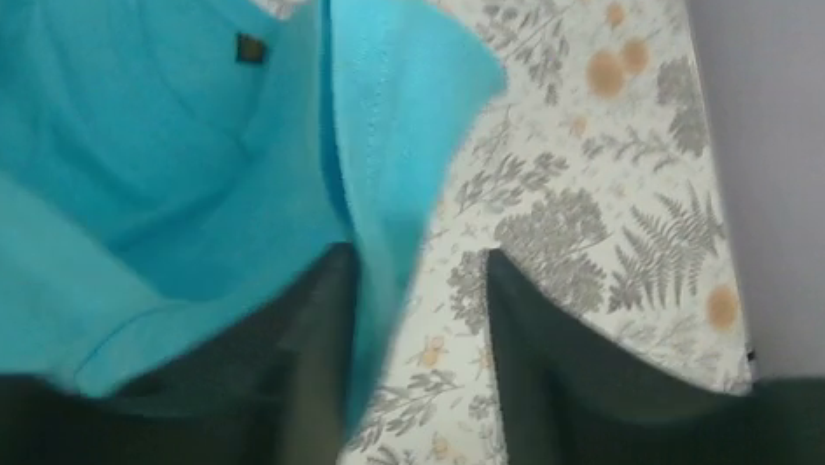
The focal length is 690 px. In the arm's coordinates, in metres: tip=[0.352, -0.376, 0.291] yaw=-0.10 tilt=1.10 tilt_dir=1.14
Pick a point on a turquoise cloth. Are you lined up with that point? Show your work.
Turquoise cloth: at (100, 186)
Going straight down, the gripper lands at: (187, 262)
Offset right in the image ≈ -0.038 m
Offset up in the image ≈ 0.036 m
Image right, in the arm's axes = (cos(yaw), sin(yaw)) = (cos(-0.10), sin(-0.10)) = (0.995, -0.100)
Image up, in the arm's axes = (-sin(yaw), cos(yaw)) = (0.100, 0.995)
Move = offset right × image right + offset up × image up = -0.038 × (0.995, -0.100) + 0.036 × (0.100, 0.995) = (-0.034, 0.040) m
New position = tip + move = (0.352, -0.376) + (-0.034, 0.040) = (0.318, -0.336) m
Distance to move = √((-0.034)² + 0.040²) = 0.052 m
Lined up (within 0.02 m)? 0.052 ≥ 0.02, so no
